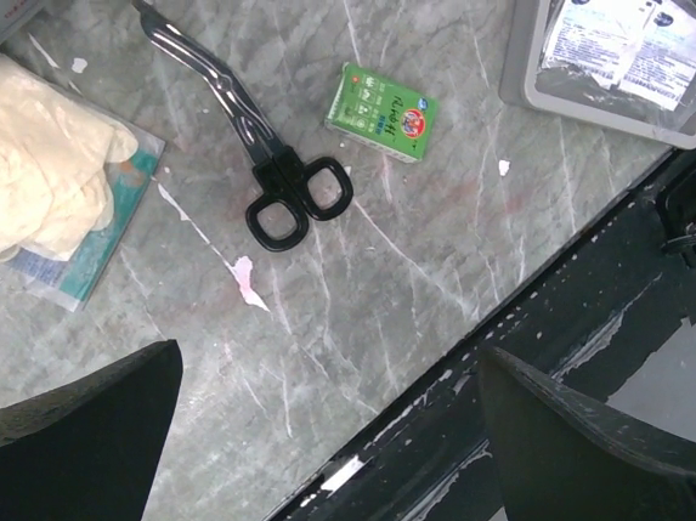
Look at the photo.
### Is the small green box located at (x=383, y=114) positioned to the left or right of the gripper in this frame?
Right

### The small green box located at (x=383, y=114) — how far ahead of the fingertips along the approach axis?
6.7 in

